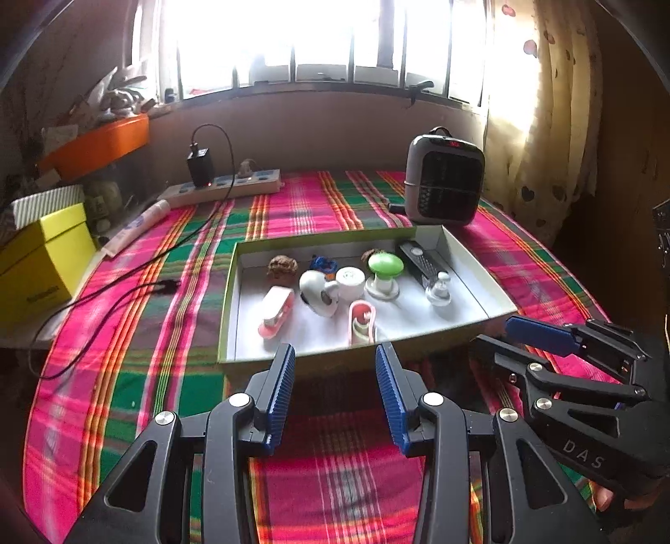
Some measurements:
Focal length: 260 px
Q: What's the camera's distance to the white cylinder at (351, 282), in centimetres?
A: around 23.0 centimetres
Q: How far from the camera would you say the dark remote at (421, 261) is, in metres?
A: around 0.253 metres
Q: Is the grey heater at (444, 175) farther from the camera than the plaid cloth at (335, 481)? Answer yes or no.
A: yes
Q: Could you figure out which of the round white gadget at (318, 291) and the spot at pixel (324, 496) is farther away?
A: the round white gadget at (318, 291)
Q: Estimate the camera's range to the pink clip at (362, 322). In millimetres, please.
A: around 203 millimetres
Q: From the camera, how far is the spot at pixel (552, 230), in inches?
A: around 26.5 inches
